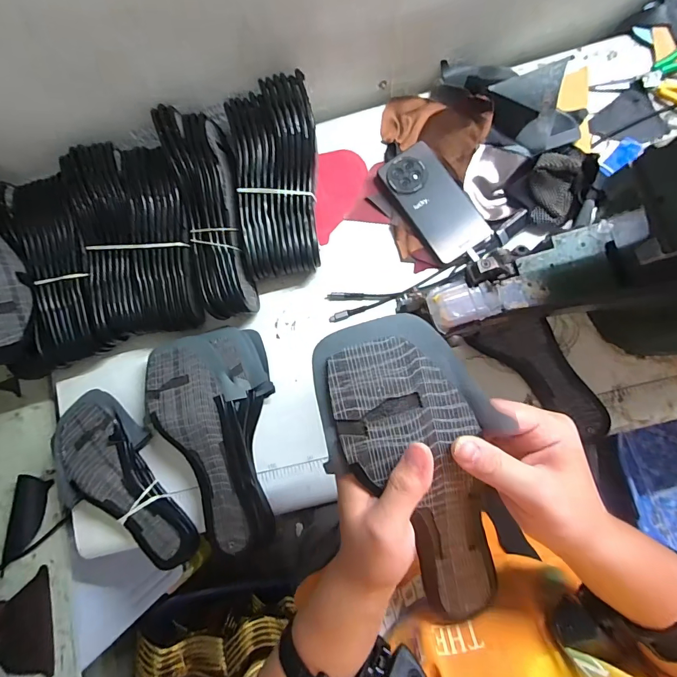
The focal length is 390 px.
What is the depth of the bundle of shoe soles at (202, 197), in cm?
50.1
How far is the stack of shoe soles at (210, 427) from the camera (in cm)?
48.4
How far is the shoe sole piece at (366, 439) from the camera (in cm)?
28.9
